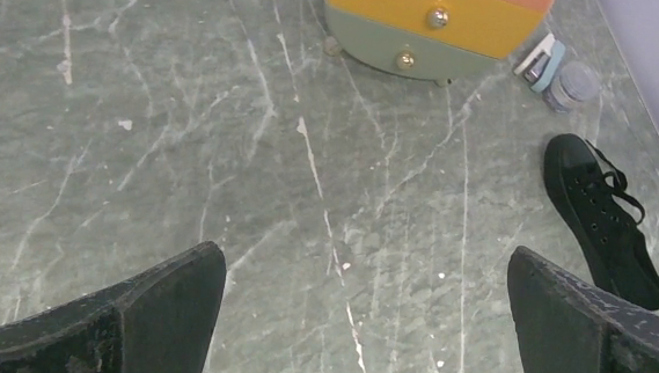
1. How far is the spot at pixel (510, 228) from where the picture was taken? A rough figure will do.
24 inches
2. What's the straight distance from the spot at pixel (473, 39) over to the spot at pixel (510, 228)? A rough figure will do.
9 inches
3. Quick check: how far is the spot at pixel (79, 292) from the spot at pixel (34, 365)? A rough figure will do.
16 inches
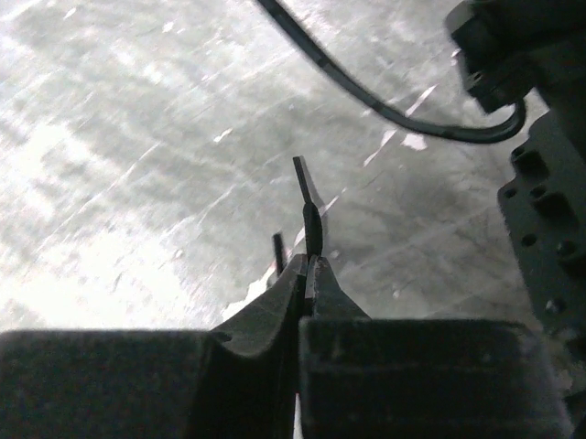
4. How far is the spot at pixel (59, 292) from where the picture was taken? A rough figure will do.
6 inches
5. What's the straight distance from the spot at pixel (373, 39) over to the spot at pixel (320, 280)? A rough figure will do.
4 inches
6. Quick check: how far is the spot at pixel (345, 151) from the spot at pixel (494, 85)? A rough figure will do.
4 inches
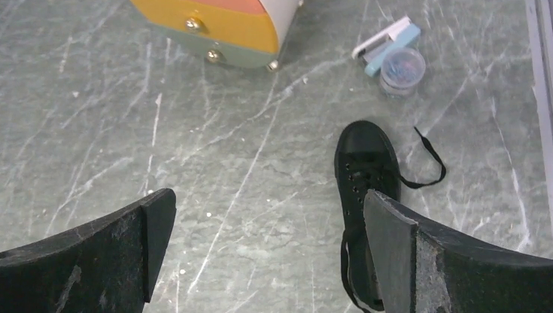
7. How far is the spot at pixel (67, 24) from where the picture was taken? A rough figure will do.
26 inches
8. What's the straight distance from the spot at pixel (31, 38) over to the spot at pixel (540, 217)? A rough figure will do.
38 inches
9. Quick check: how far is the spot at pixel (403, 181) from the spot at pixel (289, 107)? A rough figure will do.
8 inches
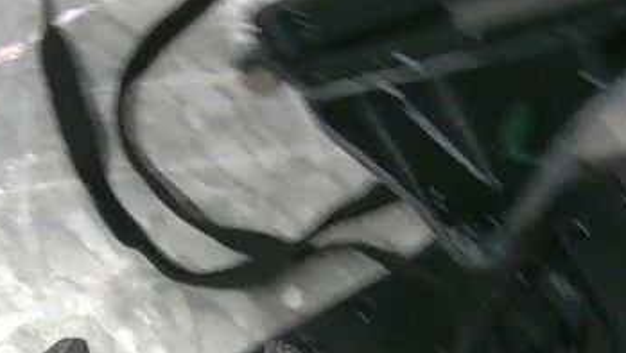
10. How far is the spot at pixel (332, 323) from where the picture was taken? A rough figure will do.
9 inches
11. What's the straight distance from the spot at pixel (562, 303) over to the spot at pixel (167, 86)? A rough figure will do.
5 inches
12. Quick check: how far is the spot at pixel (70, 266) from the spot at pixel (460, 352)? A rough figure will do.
5 inches
